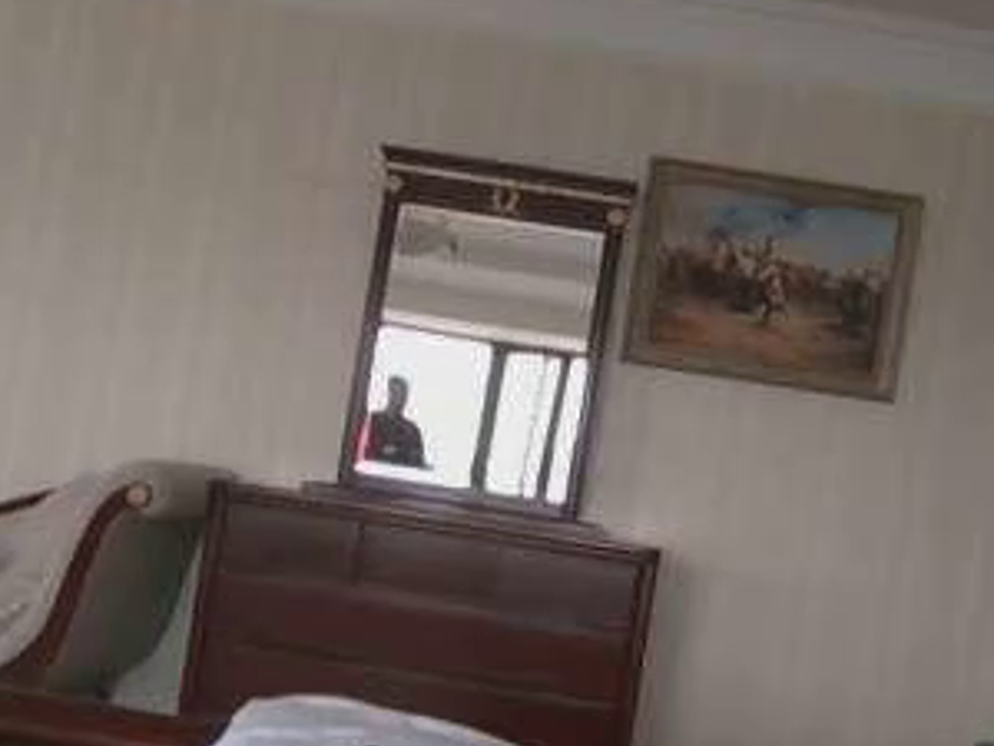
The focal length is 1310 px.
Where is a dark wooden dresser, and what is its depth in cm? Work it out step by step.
Pixel: (488, 621)
Edges: (200, 597), (640, 656)
Size in pixels = √((640 - 200)² + (656 - 597)²) = 444 px
True size ≈ 112.8 cm
Depth = focal length × true size / size in pixels = 1310 × 112.8 / 444 = 332.8 cm
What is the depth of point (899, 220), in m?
3.817
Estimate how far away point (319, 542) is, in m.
3.314
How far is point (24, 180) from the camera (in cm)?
382.1
